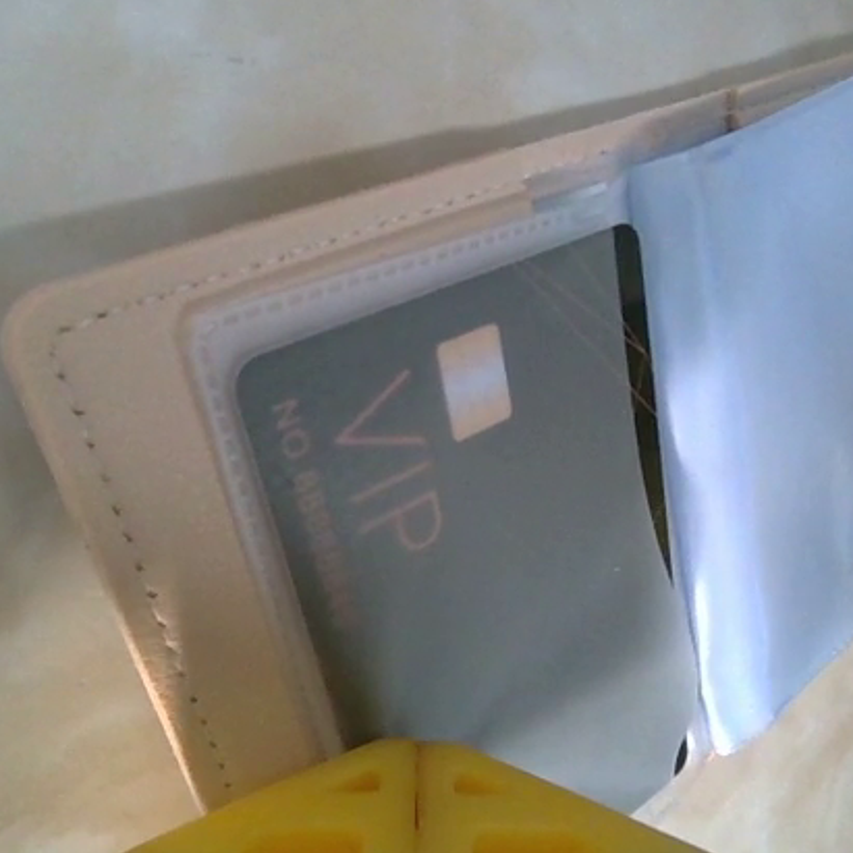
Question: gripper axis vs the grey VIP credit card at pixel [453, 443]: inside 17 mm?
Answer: no

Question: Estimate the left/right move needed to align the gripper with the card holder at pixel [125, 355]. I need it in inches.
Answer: Best guess: 1.0 in left.

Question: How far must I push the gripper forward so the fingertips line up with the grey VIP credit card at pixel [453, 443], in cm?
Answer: Close to 1.3 cm.

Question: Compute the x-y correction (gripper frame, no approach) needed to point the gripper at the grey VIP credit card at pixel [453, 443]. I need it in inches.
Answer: Go 0.2 in right and 1.5 in up.

